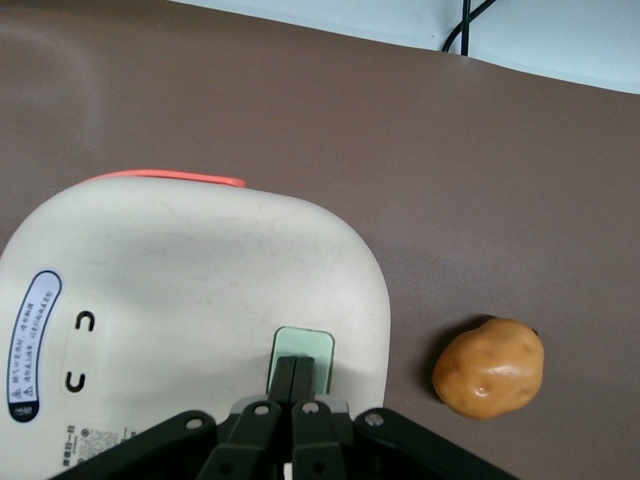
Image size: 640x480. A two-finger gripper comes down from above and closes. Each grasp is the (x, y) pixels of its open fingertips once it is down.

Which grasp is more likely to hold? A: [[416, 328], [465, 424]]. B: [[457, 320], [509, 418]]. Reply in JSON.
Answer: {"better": "B", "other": "slips"}

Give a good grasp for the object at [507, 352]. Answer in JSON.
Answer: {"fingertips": [[463, 318], [510, 415]]}

